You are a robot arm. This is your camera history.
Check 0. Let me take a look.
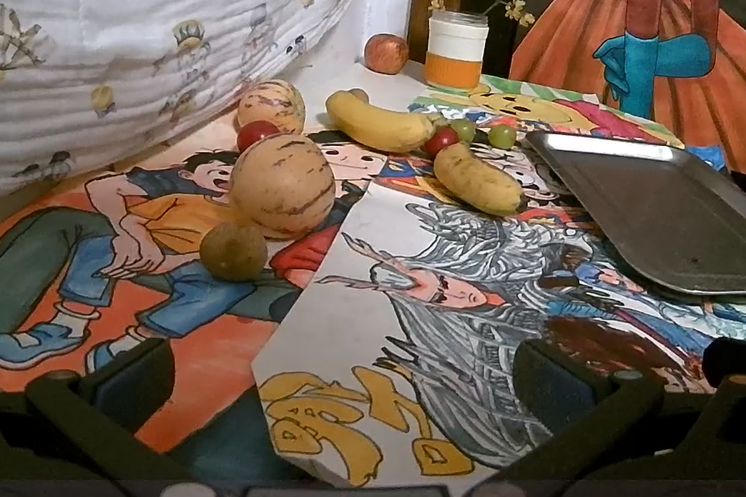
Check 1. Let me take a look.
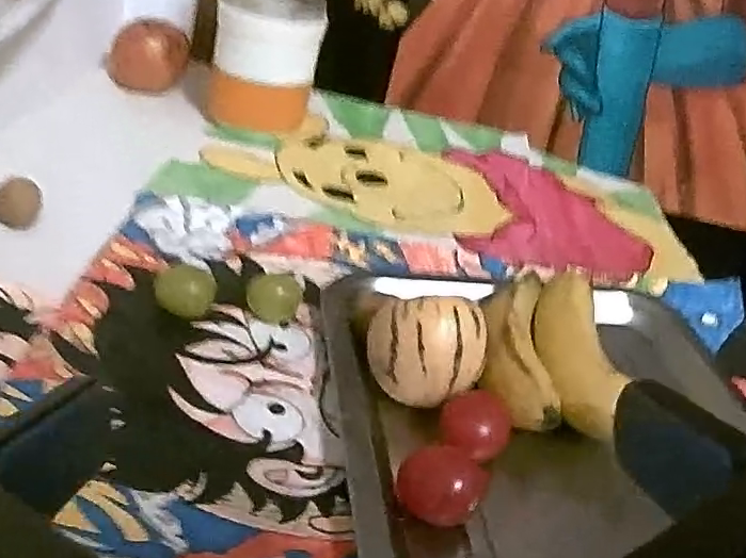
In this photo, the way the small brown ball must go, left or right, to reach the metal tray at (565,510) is right.
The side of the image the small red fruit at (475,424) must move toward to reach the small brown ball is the left.
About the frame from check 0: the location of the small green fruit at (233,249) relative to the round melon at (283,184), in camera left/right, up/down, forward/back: 0.7 inches to the left, 1.1 inches down and 1.0 inches back
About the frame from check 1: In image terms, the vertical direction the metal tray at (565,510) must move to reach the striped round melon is up.
